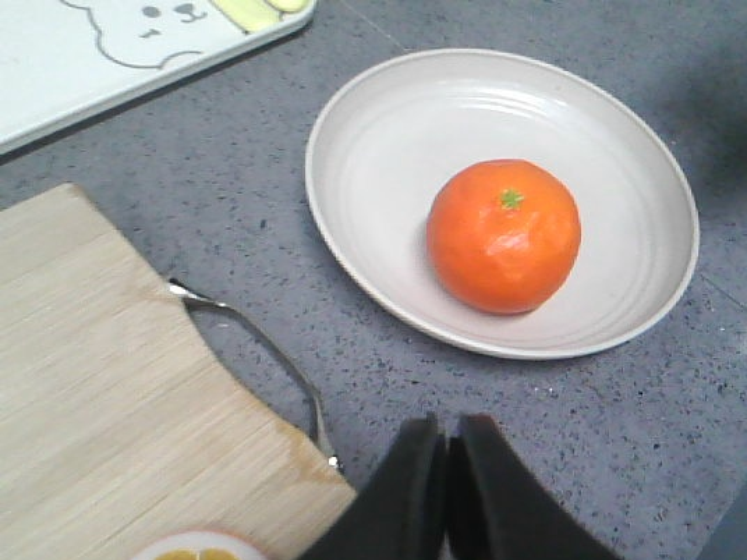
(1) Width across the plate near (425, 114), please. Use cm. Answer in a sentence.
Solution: The span of the plate near (425, 114) from edge to edge is 19.7 cm.
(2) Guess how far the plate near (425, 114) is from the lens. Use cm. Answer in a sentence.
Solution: The z-distance from the camera to the plate near (425, 114) is 39.2 cm.
